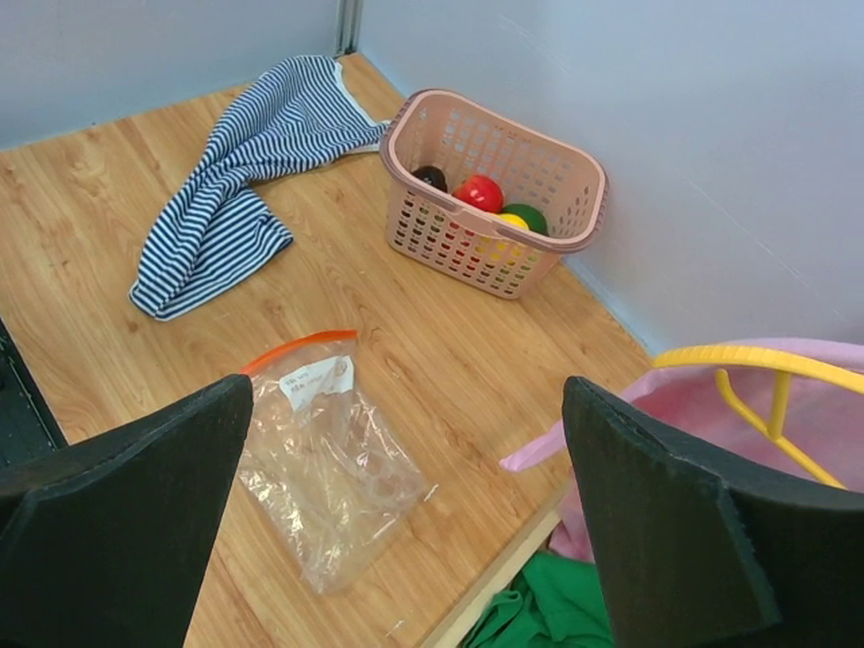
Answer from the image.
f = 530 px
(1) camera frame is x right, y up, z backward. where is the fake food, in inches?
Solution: [2.8, 7.6, -30.9]
